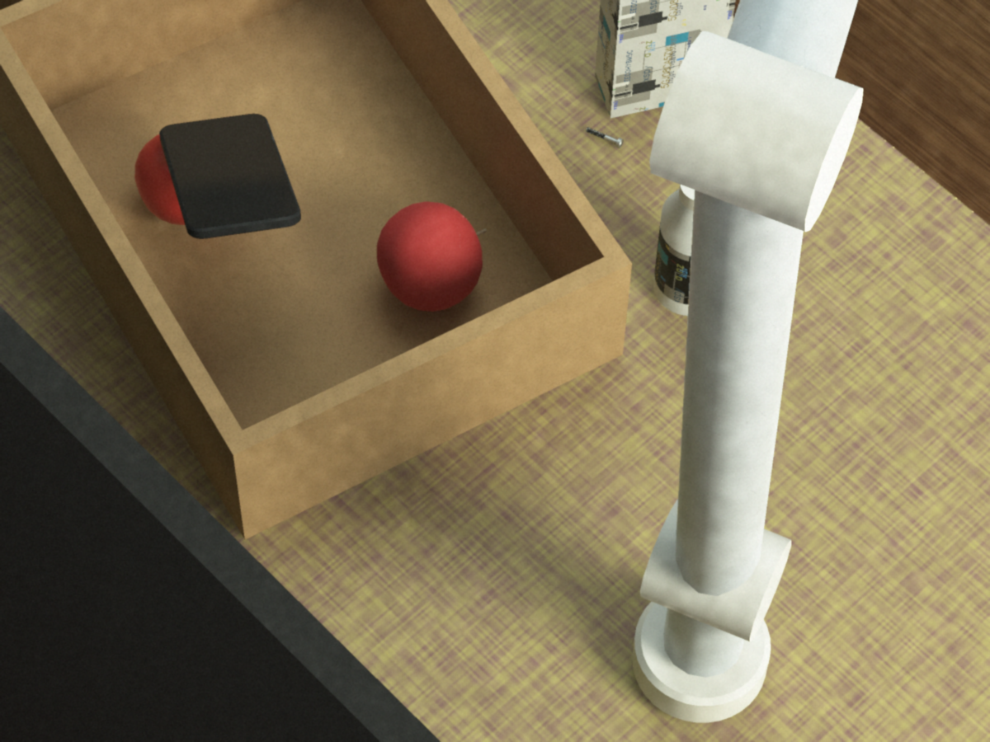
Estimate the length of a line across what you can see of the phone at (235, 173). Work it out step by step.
True size ≈ 8.0 cm
Opposite edges: (175, 191), (282, 160)
Size in the image = √((282 − 175)² + (191 − 160)²) = 111 px
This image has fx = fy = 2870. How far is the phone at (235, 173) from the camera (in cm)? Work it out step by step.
Distance = focal length × true size / size in the image = 2870 × 8.0 / 111 = 206.8 cm
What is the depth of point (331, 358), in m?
2.021
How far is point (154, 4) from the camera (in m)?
2.090
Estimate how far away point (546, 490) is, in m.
1.973
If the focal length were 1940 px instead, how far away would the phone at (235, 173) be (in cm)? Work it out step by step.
Distance = focal length × true size / size in the image = 1940 × 8.0 / 111 = 139.8 cm
